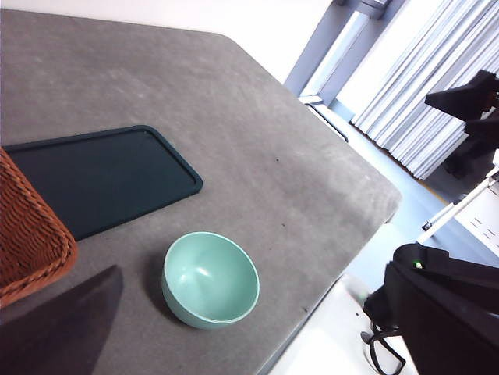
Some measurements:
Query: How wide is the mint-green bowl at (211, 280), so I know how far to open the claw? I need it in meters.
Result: That'd be about 0.121 m.
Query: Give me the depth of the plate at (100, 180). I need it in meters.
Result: The camera is 0.496 m from the plate at (100, 180).
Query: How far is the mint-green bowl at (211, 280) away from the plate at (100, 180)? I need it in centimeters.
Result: Around 20.7 cm.
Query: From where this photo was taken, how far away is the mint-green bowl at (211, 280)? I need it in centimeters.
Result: Approximately 46.5 cm.
